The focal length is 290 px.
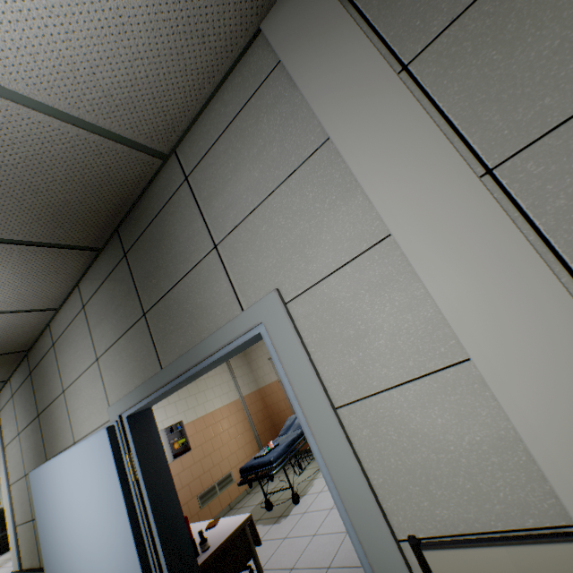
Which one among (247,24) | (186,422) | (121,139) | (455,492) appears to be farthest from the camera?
(186,422)

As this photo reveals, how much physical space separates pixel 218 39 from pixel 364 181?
987 mm

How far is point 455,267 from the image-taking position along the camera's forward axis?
0.91 m

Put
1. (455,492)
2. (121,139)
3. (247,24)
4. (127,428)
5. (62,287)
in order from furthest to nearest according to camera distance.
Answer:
1. (62,287)
2. (127,428)
3. (121,139)
4. (247,24)
5. (455,492)

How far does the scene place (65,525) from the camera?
230cm

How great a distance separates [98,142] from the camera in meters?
1.50

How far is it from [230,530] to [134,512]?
100cm

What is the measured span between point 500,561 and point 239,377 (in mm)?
7194

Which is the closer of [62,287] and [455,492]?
[455,492]

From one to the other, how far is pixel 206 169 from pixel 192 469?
5.95m

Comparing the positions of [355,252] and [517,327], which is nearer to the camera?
[517,327]

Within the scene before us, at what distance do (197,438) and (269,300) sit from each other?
19.1 feet

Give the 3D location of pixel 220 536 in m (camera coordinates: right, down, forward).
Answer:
(-0.57, 2.18, 2.49)

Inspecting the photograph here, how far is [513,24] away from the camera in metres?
0.85

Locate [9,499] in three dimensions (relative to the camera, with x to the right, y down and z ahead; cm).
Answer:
(-357, 274, 369)

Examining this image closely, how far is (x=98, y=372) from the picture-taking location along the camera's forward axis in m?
2.35

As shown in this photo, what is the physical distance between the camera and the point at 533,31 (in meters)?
0.82

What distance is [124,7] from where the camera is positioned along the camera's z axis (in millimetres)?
1087

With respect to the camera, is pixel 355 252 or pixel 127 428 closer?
pixel 355 252

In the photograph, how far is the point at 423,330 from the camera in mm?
992

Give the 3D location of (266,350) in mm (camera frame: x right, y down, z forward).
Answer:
(-542, 1722, 7707)

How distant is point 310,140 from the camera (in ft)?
4.04

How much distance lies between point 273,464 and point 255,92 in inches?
190
